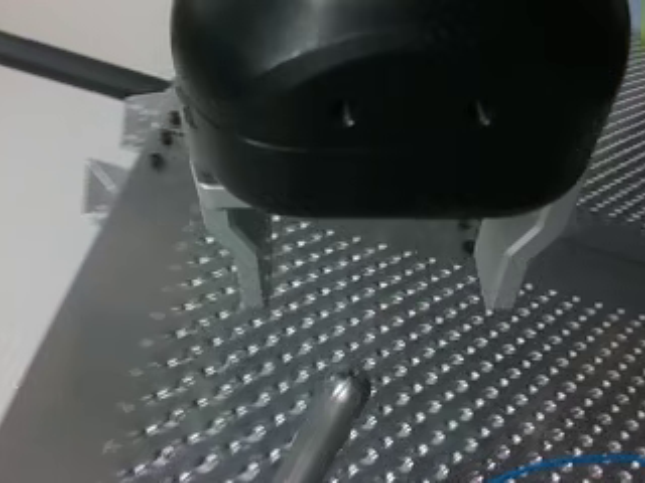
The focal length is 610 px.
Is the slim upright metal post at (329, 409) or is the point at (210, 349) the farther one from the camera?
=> The point at (210, 349)
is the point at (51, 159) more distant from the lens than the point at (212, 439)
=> Yes
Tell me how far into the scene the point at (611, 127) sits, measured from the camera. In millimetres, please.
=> 750 millimetres
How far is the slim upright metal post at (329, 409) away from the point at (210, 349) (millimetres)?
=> 199 millimetres
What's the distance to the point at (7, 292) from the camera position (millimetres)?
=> 347 millimetres
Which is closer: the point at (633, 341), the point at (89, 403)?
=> The point at (89, 403)
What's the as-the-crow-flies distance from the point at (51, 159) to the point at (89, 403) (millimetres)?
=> 232 millimetres
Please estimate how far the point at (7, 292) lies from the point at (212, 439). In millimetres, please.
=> 150 millimetres
